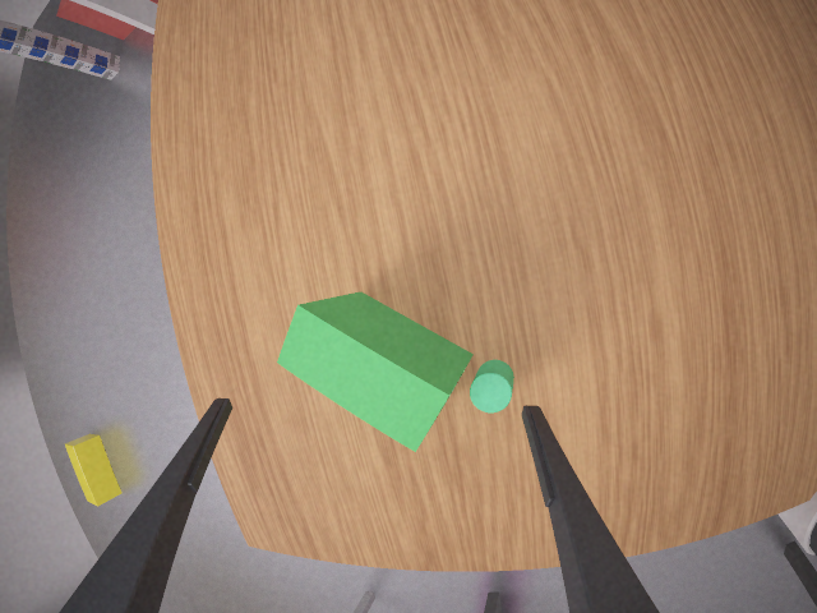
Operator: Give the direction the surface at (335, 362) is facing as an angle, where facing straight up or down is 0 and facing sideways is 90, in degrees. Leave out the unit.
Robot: 0
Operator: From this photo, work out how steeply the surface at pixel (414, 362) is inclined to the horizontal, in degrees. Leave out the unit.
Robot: 90
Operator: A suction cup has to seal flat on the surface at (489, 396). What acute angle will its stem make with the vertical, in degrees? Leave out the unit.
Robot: 0
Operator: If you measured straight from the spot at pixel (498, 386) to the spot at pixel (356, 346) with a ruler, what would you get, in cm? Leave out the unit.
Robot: 9
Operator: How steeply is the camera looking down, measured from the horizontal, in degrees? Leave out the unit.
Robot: 71
